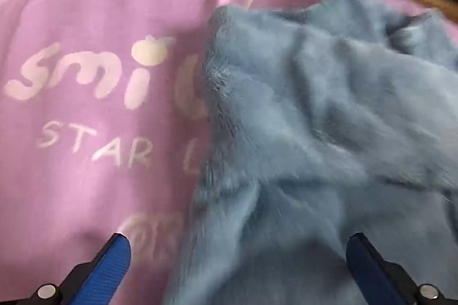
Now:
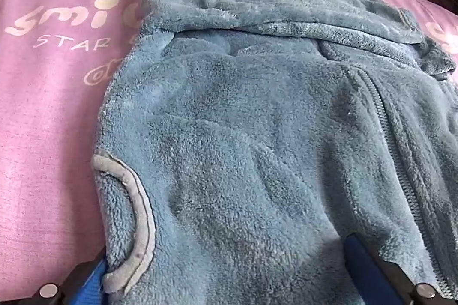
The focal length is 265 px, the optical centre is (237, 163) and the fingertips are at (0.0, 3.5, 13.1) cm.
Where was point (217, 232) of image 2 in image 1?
out of view
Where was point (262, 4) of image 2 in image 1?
[392, 121]
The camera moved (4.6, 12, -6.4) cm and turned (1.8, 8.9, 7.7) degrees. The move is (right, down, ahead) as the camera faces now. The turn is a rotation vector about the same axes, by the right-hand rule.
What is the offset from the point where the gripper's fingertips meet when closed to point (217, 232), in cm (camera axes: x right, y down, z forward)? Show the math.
In image 1: out of view, so can't triangulate
Depth by eye ≈ 10.7 cm
Right of the camera = (x - centre x) * depth / focal length = (217 - 237) * 10.7 / 265 = -0.8 cm
Down from the camera = (y - centre y) * depth / focal length = (232 - 163) * 10.7 / 265 = 2.8 cm
Offset = (right, down, depth) - fingertips = (-0.8, 2.8, 10.7) - (0.0, 3.5, 13.1) = (-0.8, -0.7, -2.4) cm
Between the fingers? maybe
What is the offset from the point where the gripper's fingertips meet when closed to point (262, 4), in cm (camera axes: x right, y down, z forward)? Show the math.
In image 1: (392, 121)
Lens distortion: too large to triangulate
Depth by eye ≈ 20.9 cm
Right of the camera ≈ 2.2 cm
Down from the camera ≈ -14.5 cm
Offset = (right, down, depth) - fingertips = (2.2, -14.5, 20.9) - (0.0, 3.5, 13.1) = (2.2, -18.0, 7.8) cm
Between the fingers? no
